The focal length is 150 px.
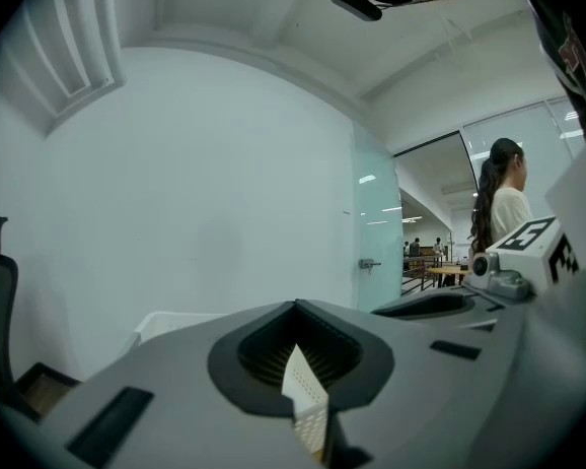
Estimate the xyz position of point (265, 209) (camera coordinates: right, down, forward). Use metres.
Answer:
(-0.162, -0.143, 0.868)

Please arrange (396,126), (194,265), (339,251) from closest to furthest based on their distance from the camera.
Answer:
(194,265), (339,251), (396,126)

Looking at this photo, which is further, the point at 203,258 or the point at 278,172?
the point at 278,172

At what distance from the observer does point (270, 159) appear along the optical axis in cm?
88.6

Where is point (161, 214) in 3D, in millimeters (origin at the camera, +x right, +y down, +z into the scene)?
(-623, -86, 595)

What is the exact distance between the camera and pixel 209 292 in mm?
697

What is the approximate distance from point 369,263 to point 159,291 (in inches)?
53.95

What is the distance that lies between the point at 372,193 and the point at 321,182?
2.037ft

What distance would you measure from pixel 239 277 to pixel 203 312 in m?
0.260

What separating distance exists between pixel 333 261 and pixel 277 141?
0.939m

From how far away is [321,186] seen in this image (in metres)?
1.089

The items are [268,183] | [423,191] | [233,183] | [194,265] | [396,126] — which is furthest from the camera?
[423,191]

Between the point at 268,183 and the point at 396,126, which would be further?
the point at 396,126

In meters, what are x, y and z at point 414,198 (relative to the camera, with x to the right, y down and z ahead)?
(2.449, -0.700, 2.557)

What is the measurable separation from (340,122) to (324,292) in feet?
5.150

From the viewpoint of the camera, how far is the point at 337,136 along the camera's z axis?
1218 millimetres

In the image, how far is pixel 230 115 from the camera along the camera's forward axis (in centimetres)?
75.0

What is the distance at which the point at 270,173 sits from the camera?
2.907 feet

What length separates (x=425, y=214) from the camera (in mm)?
3190

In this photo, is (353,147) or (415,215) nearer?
(353,147)

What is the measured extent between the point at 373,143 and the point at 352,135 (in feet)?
0.966

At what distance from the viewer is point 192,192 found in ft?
2.193

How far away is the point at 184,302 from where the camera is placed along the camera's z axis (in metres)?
0.631
